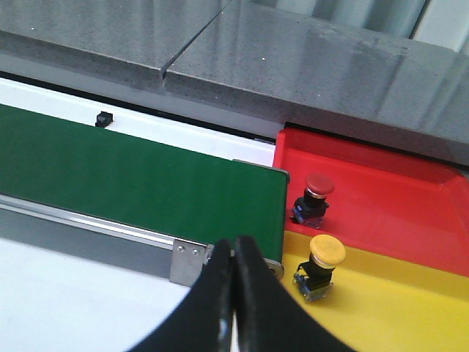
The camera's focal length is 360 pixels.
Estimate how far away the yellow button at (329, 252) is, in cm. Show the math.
Actual size ≈ 3.6 cm
Edges: (321, 235), (335, 265)
Apparent size = √((335 − 321)² + (265 − 235)²) = 33 px
Distance from the camera = focal length × actual size / apparent size = 360 × 3.6 / 33 = 39.3 cm
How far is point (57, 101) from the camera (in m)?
0.648
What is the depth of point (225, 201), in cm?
41.6
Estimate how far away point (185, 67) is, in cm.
62.2
